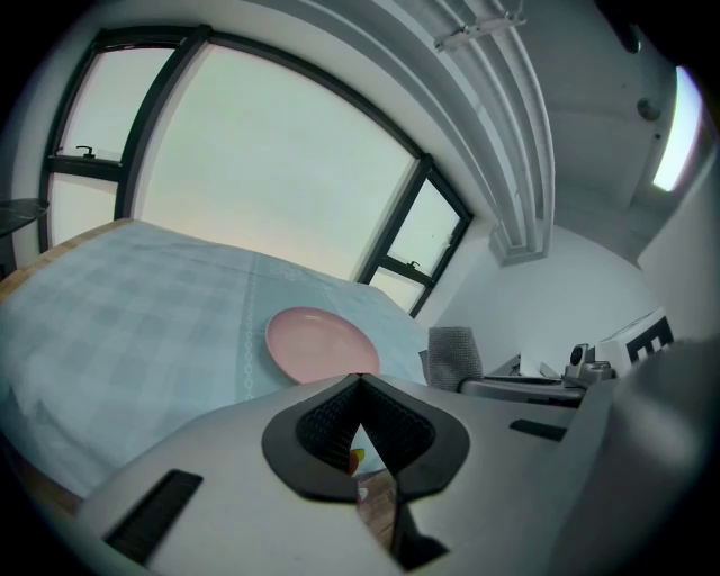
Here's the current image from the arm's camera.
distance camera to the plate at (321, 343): 37.1 cm
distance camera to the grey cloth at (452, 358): 14.3 cm
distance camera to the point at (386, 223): 121.3 cm
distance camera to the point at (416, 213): 128.5 cm
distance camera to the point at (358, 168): 96.6 cm
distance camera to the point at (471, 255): 150.9 cm
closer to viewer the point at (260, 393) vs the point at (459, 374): the point at (459, 374)
